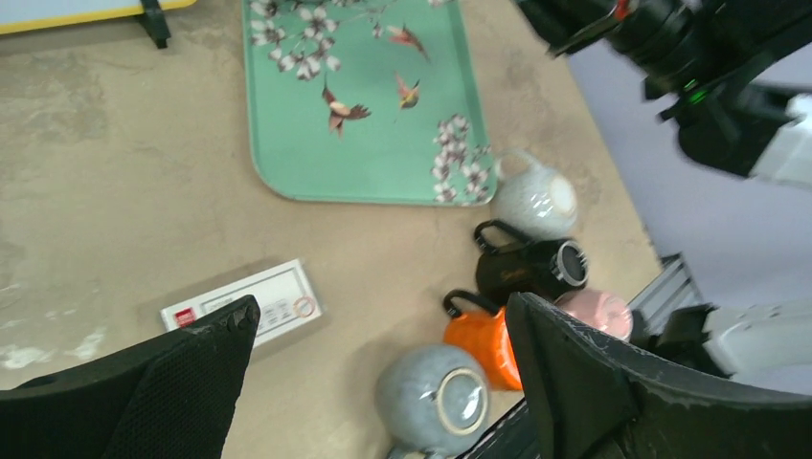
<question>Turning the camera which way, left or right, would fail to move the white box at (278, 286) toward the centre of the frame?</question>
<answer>right</answer>
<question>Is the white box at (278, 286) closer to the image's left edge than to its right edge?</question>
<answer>yes</answer>
